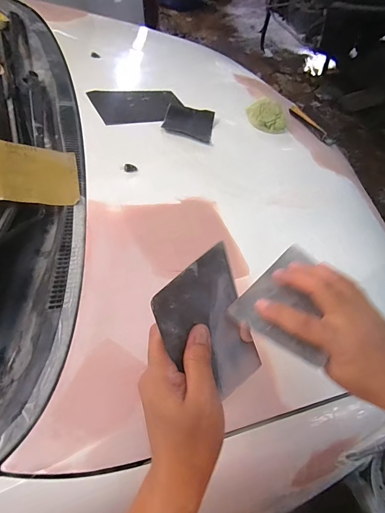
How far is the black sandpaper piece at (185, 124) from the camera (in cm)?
79.3
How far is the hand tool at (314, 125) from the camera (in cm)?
95.8
